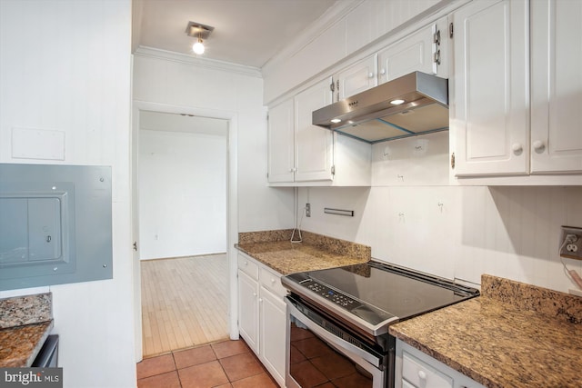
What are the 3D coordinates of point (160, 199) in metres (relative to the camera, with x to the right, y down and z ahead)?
(-2.55, 0.11, 5.97)

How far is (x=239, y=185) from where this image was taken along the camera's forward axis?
293 centimetres

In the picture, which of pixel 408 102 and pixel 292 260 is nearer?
pixel 408 102

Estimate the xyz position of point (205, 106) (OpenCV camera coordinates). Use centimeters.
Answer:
(-79, -80, 279)

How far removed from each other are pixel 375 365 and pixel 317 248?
5.01ft

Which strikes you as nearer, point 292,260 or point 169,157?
point 292,260

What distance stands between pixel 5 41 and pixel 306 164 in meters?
1.73

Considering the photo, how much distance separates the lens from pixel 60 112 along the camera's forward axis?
121cm

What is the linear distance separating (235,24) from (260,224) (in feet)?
5.68

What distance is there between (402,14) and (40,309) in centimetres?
203

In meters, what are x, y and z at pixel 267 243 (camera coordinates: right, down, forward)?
(-0.22, 0.48, 2.96)

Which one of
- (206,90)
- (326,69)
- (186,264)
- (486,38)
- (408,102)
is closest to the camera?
(486,38)

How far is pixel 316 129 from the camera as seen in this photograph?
222 centimetres

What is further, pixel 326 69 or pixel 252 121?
pixel 252 121

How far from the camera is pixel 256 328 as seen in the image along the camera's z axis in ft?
7.90

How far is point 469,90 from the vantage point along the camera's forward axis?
4.02ft

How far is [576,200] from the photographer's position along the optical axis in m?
1.18

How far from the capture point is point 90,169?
1250 millimetres

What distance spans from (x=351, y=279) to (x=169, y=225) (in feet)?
16.8

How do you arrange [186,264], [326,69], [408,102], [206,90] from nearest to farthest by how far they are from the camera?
1. [408,102]
2. [326,69]
3. [206,90]
4. [186,264]

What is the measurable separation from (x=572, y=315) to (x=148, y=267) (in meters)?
5.68

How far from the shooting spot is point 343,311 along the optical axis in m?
1.33

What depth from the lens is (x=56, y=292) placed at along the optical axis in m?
1.21
